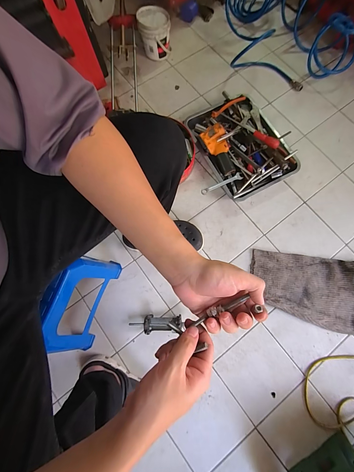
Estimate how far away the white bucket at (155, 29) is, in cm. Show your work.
Endpoints: (150, 5), (159, 61)
Real size ≈ 22.0 cm
Size in the image = √((159 − 150)² + (61 − 5)²) = 57 px
Focal length ≈ 230 px
Depth = focal length × real size / size in the image = 230 × 22.0 / 57 = 88.8 cm
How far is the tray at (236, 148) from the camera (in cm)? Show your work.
Endpoints: (202, 193), (289, 150)
Real size ≈ 34.4 cm
Size in the image = √((289 − 202)² + (193 − 150)²) = 97 px
Depth = focal length × real size / size in the image = 230 × 34.4 / 97 = 81.6 cm
